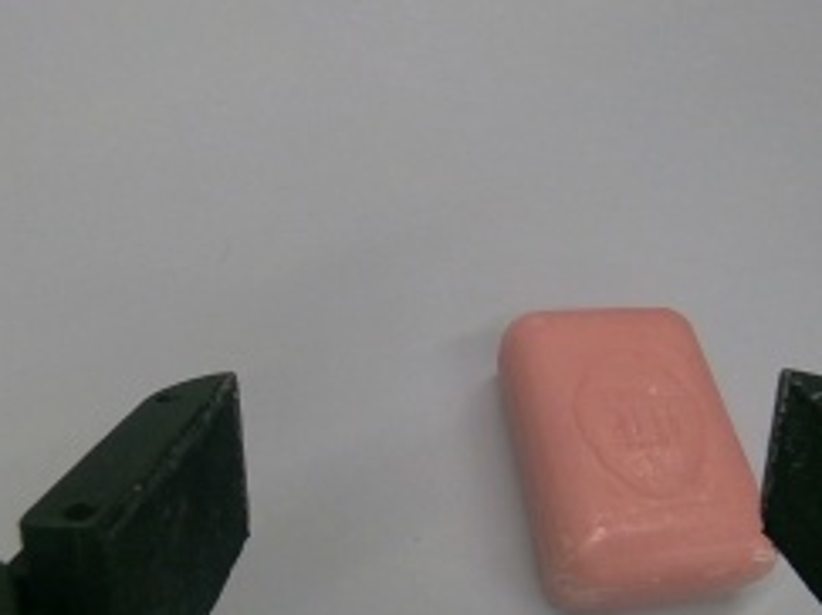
Input: the pink soap bar at (641, 488) how wide
Use inches. Just the number.
Output: 2
Input: How long is the pink soap bar at (641, 488) in reality, in inches? Just the number.
Output: 3
